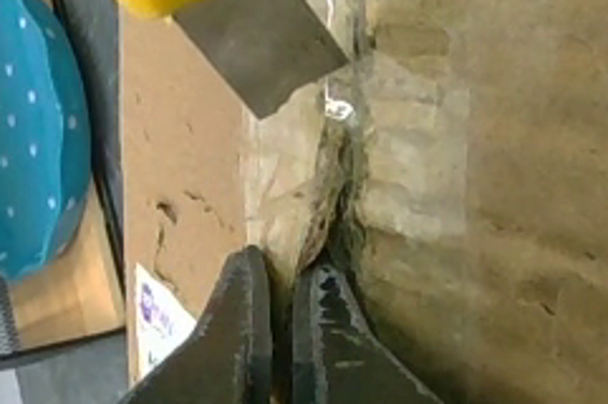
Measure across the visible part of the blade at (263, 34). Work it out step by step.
Actual size ≈ 1.3 cm
Edge pixels: (218, 72), (303, 1)
Size in the image = √((303 − 218)² + (72 − 1)²) = 111 px
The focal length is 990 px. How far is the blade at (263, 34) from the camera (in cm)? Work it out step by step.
Depth = focal length × actual size ÷ size in the image = 990 × 1.3 ÷ 111 = 11.6 cm
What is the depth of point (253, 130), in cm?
14.8
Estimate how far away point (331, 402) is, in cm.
8.9
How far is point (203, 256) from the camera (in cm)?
17.1
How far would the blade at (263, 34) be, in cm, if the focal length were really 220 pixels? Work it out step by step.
Depth = focal length × actual size ÷ size in the image = 220 × 1.3 ÷ 111 = 2.6 cm
